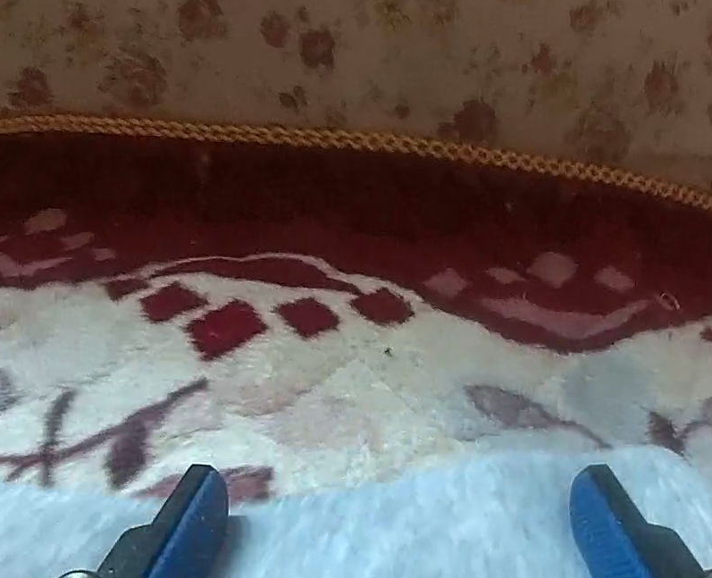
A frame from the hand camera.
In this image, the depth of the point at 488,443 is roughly 17.0 cm.
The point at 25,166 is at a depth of 27.4 cm.
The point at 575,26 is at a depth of 26.0 cm.
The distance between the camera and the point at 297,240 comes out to 25.8 cm.
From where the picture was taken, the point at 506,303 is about 22.9 cm away.
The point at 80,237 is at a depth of 25.5 cm.
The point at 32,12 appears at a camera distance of 25.8 cm.
